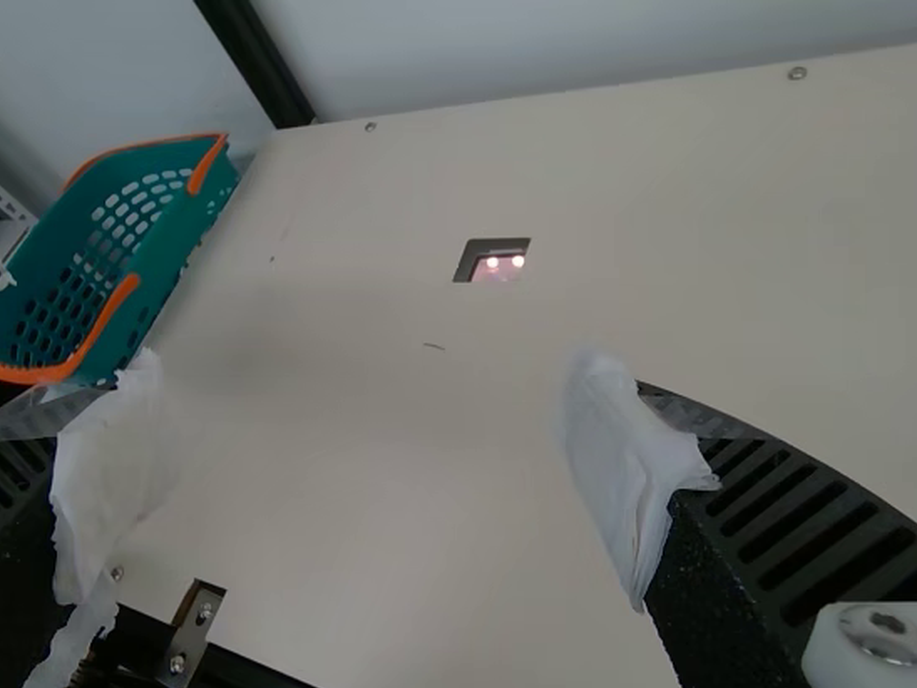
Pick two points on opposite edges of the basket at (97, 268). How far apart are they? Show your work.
True span: about 39.4 cm
Edges: (12, 381), (207, 134)
Span in the image = sqrt((207 - 12)^2 + (381 - 134)^2) = 315 px
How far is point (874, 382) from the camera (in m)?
0.41
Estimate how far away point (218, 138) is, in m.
0.83
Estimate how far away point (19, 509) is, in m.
0.08
